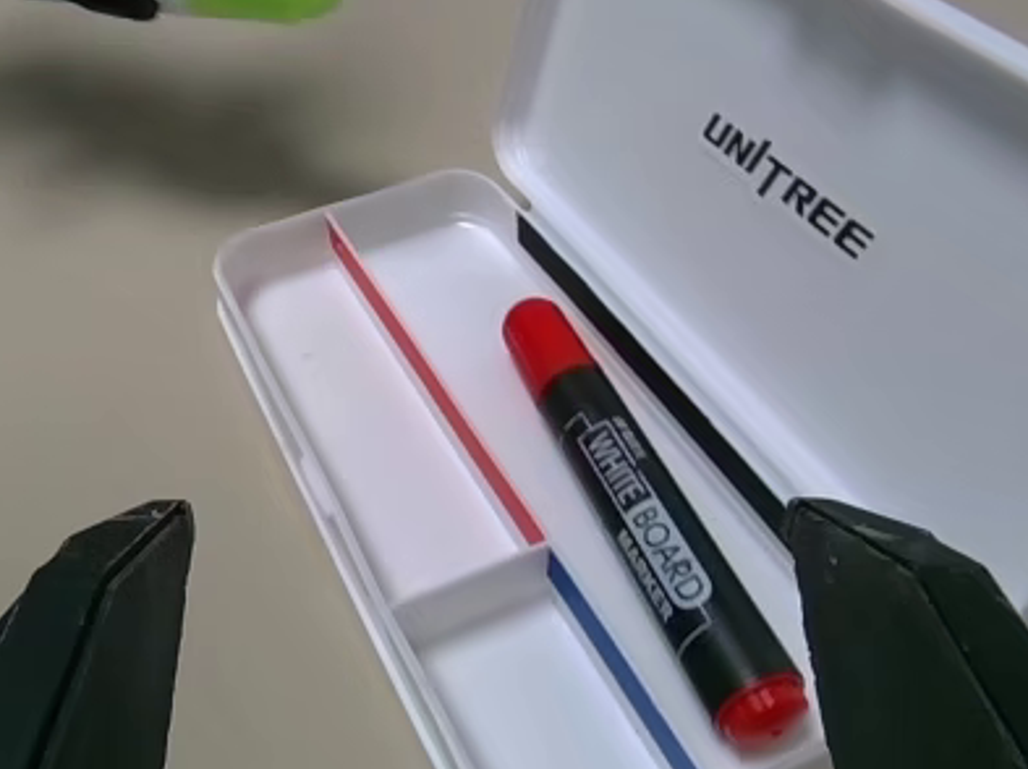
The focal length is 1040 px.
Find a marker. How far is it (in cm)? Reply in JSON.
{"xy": [725, 647], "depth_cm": 18.4}
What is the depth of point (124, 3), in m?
0.28
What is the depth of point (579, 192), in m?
0.27
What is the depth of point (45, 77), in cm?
37.8
